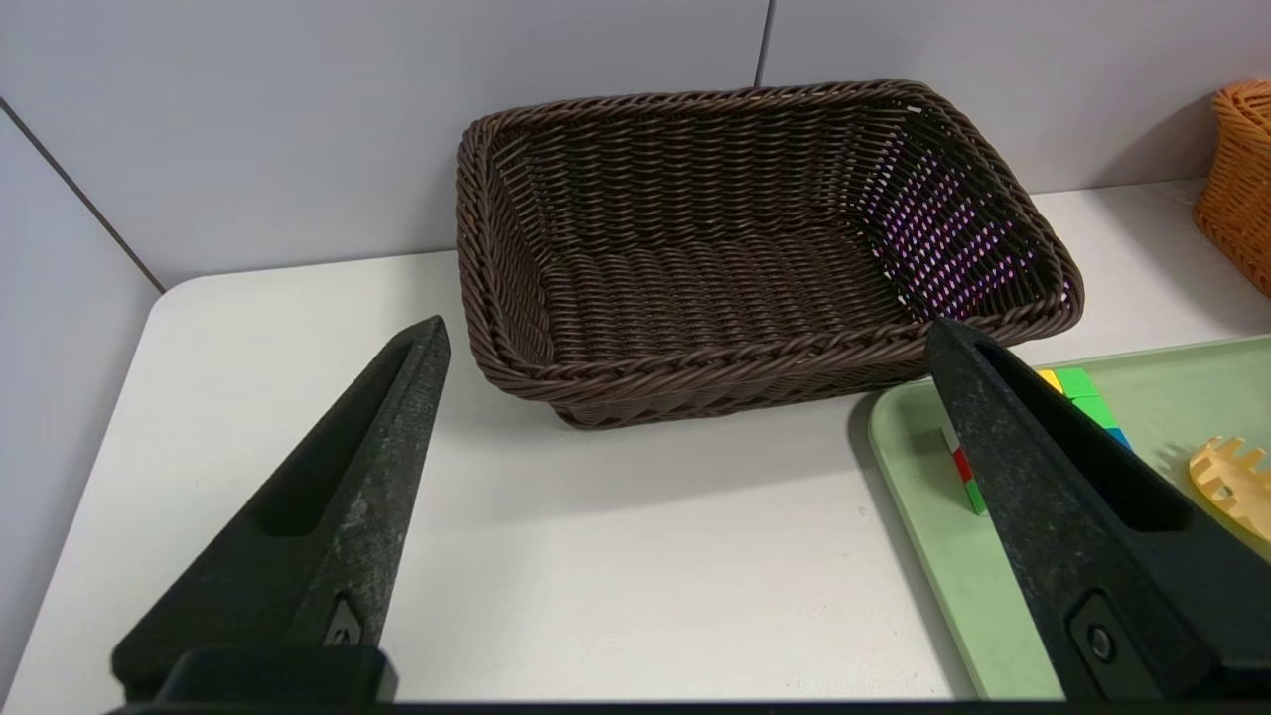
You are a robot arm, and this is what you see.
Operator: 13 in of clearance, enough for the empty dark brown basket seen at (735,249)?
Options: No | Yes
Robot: Yes
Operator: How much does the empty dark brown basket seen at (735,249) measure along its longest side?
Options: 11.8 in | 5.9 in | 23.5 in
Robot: 11.8 in
